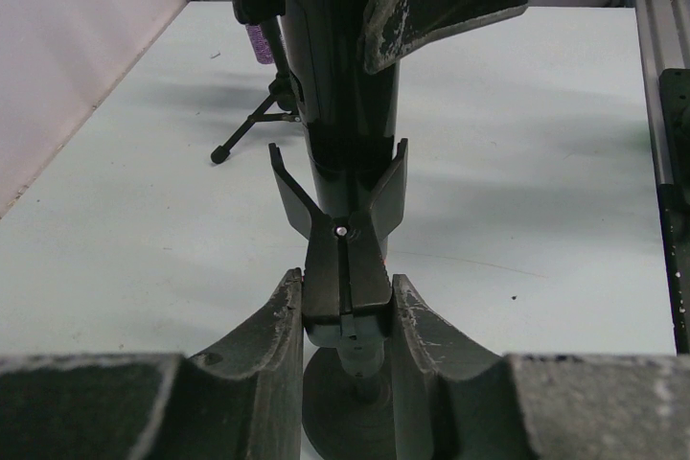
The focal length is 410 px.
Give me the fingertip distance to the round-based clip stand seen at (x=348, y=422). Give it in m. Tell me briefly. About 0.194 m from the round-based clip stand seen at (x=348, y=422).
Quick one: is the black stand seen at (x=280, y=90) leftward of the tool tip? Yes
Determine the axial distance between the fingertips and the black stand seen at (x=280, y=90). Give it in m. Tell me briefly. About 0.325 m, forward only.
